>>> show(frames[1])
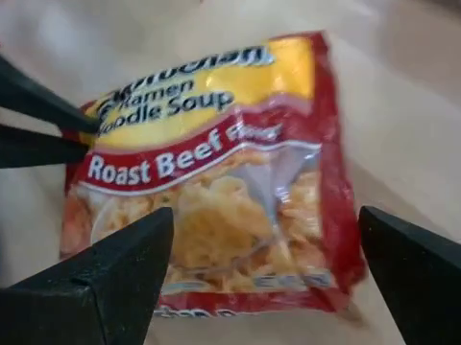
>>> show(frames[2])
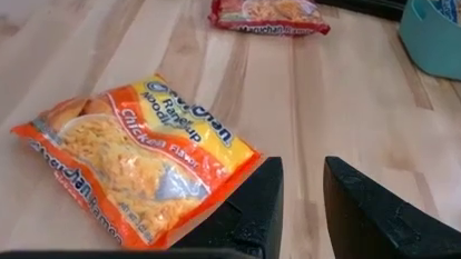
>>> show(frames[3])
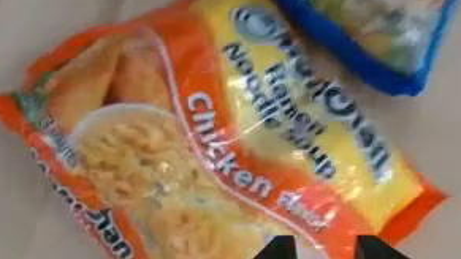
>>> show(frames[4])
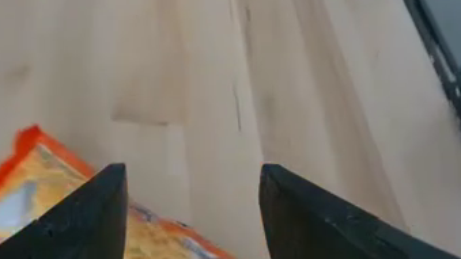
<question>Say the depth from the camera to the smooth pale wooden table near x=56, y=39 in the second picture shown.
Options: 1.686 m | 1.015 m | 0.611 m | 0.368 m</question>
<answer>0.368 m</answer>
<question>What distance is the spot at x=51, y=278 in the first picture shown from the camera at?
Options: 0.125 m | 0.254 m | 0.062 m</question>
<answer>0.062 m</answer>
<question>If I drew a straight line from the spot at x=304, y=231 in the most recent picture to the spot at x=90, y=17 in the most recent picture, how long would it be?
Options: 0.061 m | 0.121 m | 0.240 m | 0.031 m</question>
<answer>0.240 m</answer>
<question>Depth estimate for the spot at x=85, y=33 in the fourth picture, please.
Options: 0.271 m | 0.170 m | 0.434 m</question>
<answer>0.271 m</answer>
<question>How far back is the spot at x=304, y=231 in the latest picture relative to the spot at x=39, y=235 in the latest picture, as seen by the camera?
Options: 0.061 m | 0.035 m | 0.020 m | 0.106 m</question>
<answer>0.020 m</answer>
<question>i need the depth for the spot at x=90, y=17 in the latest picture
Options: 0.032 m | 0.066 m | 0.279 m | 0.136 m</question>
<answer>0.279 m</answer>
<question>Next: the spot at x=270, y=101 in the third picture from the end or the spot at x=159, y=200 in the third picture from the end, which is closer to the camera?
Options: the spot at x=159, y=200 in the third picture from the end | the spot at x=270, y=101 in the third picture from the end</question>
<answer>the spot at x=159, y=200 in the third picture from the end</answer>
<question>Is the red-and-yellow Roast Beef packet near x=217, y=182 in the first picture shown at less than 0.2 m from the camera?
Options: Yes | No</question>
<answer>Yes</answer>
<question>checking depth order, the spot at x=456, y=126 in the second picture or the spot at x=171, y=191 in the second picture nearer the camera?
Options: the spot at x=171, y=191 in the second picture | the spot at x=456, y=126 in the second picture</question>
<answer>the spot at x=171, y=191 in the second picture</answer>
